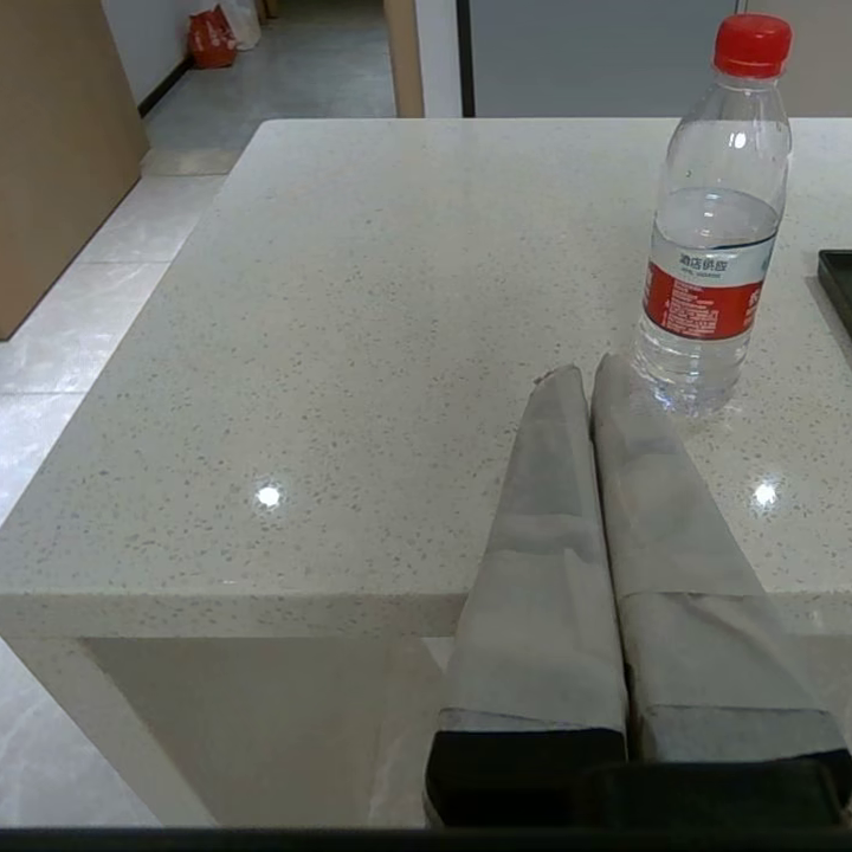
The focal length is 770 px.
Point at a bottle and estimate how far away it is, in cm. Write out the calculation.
Position in the image: (723, 181)
Edge pixels: (658, 204), (779, 223)
Span in pixels = sqrt((779 - 658)^2 + (223 - 204)^2) = 122 px
Real span: about 6.1 cm
Depth = focal length * real span / span in pixels = 770 * 6.1 / 122 = 38.5 cm
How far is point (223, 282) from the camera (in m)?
0.567
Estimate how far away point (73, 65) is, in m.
2.060
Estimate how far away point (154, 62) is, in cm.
276.8
